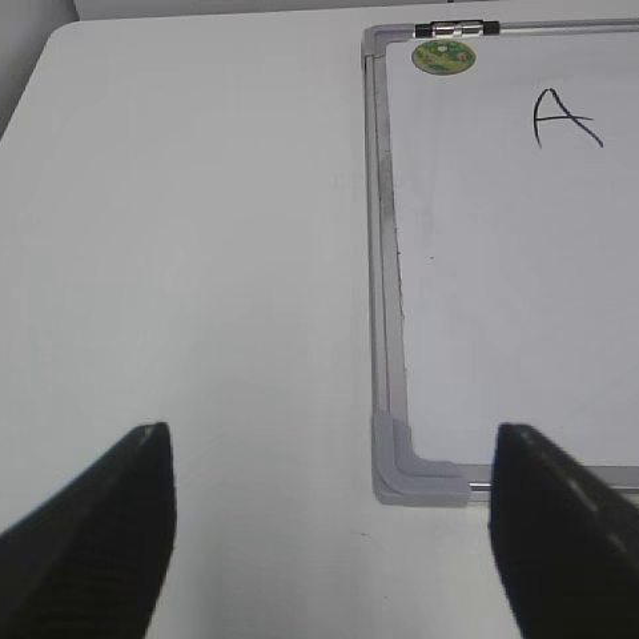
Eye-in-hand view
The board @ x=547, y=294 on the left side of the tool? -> no
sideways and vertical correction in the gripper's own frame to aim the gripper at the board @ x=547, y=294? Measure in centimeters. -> right: 15.1 / down: 7.5
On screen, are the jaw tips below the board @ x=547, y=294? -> yes
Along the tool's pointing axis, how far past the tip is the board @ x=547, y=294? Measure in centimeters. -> 30.1
